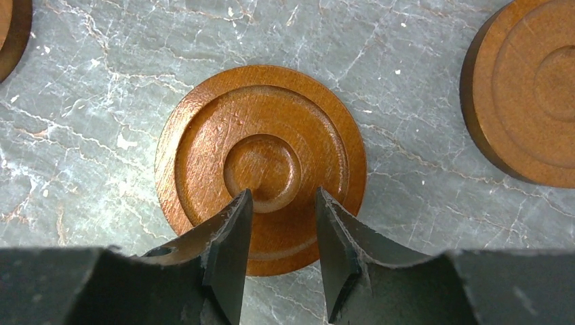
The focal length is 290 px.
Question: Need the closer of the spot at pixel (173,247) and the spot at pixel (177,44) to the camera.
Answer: The spot at pixel (173,247)

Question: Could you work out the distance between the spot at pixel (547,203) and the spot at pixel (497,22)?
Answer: 4.1 inches

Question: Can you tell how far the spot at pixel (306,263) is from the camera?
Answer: 6.2 inches

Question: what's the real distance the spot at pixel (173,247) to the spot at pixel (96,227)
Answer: 4.5 inches

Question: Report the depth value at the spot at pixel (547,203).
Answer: 6.5 inches

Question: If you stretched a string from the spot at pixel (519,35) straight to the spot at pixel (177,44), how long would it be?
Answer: 7.1 inches

